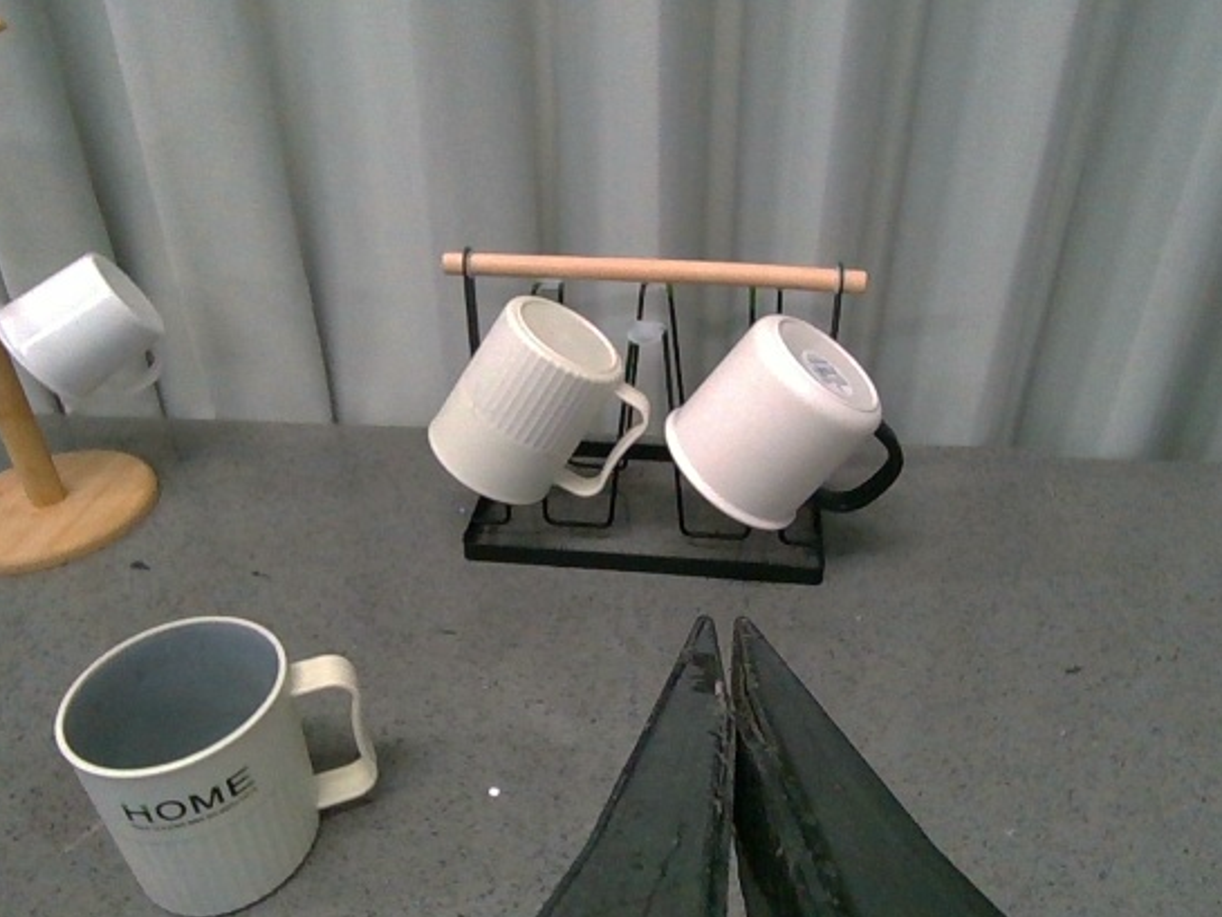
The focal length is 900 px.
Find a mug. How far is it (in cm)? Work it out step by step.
Location: (783, 415)
Edge pixels: (719, 507), (860, 366)
Span in the image = √((860 − 719)² + (507 − 366)²) = 199 px
True span ≈ 11.1 cm
Distance from the camera = focal length × true span ÷ span in the image = 900 × 11.1 ÷ 199 = 50.2 cm
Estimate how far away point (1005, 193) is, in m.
0.596
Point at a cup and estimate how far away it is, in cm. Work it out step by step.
Location: (180, 729)
Edge pixels: (159, 629), (298, 864)
Span in the image = √((298 − 159)² + (864 − 629)²) = 273 px
True span ≈ 11.4 cm
Distance from the camera = focal length × true span ÷ span in the image = 900 × 11.4 ÷ 273 = 37.6 cm
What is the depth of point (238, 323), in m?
0.668
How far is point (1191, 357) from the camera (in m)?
0.655
